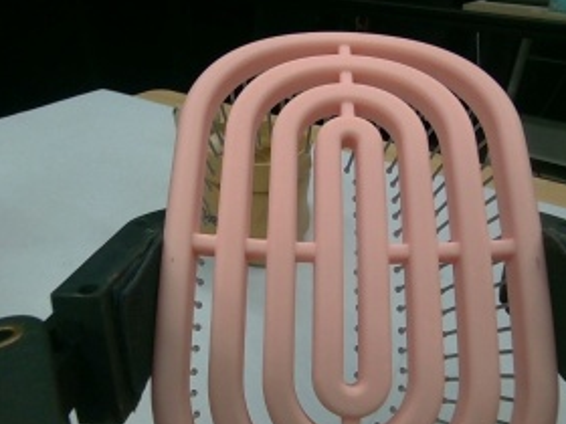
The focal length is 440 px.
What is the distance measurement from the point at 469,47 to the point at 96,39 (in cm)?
119.8

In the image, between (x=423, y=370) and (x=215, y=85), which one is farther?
(x=215, y=85)

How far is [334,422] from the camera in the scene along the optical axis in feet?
0.64

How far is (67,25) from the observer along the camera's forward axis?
1220 mm

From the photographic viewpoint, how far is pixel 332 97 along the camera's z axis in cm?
8.8

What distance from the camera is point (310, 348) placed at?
0.768 ft

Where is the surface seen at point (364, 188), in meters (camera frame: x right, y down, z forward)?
(0.015, -0.004, 0.080)

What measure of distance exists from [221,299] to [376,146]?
0.132 feet

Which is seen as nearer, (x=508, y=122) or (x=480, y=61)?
(x=508, y=122)

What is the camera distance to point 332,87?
0.09 metres

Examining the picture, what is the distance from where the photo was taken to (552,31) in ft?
2.97

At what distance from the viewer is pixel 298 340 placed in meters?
0.24

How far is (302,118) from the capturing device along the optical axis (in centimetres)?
8.7

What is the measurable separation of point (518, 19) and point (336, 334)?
109.5 cm

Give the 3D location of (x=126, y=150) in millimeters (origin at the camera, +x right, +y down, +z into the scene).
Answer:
(-156, -61, 451)

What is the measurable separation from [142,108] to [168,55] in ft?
3.42

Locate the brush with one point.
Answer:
[352, 265]

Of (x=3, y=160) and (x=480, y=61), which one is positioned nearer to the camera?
(x=3, y=160)
